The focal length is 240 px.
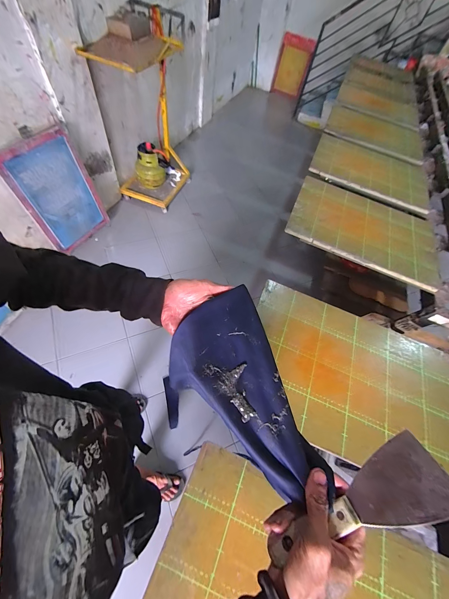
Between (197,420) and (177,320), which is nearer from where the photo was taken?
(177,320)

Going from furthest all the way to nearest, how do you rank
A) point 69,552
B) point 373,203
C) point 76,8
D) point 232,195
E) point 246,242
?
point 232,195
point 246,242
point 76,8
point 373,203
point 69,552

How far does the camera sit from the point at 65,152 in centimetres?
138.0

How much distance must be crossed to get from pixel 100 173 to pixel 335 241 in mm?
1712

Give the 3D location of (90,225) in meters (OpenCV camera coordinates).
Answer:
(-0.927, -0.506, 1.656)

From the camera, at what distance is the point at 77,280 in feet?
1.099

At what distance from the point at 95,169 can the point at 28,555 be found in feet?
6.588

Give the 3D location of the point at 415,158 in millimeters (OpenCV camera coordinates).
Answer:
(1018, -747, 1271)

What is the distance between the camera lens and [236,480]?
0.489 m

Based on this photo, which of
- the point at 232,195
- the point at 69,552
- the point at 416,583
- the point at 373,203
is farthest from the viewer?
the point at 232,195

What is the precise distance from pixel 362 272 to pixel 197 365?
1.695 m

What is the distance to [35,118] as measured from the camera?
3.990 ft

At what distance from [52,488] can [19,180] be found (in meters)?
1.554

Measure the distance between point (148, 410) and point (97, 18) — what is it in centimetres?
211.5

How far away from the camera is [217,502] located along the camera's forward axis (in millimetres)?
469

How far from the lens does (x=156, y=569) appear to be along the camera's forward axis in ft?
1.368

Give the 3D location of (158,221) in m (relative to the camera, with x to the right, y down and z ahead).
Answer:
(-0.563, -0.656, 2.035)

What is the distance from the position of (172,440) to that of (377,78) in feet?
9.105

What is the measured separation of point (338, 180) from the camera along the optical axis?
109.3 cm

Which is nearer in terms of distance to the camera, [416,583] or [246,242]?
[416,583]

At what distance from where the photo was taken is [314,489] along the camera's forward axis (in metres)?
0.259

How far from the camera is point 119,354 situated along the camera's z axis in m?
1.439

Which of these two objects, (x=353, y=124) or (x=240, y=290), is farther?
(x=353, y=124)
